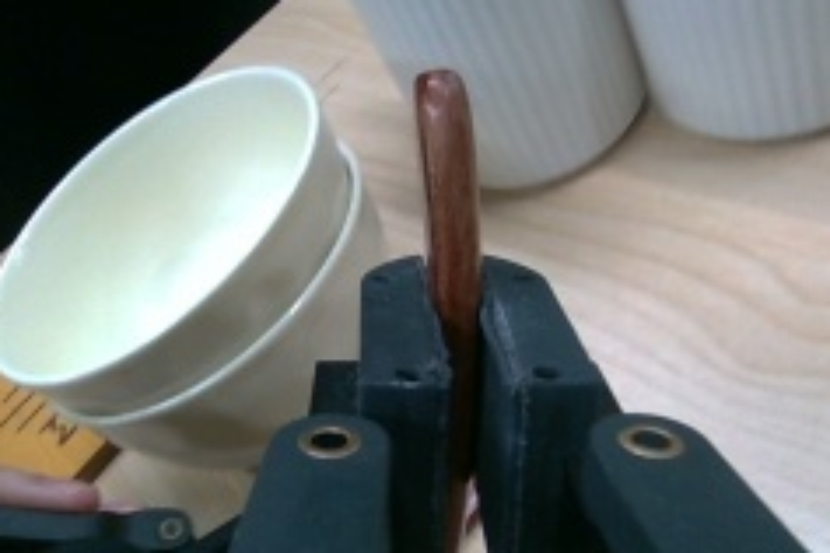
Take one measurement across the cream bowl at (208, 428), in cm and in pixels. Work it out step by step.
Physical size ≈ 9.4 cm
Opposite edges: (140, 449), (380, 230)
Size in pixels = √((380 - 140)² + (449 - 230)²) = 325 px
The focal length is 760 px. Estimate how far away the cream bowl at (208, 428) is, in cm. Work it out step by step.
Distance from the camera = focal length × physical size / size in pixels = 760 × 9.4 / 325 = 22.0 cm
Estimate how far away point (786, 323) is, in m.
0.20
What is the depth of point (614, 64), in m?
0.26
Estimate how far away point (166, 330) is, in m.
0.18
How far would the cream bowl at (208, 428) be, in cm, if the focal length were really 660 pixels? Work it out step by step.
Distance from the camera = focal length × physical size / size in pixels = 660 × 9.4 / 325 = 19.1 cm
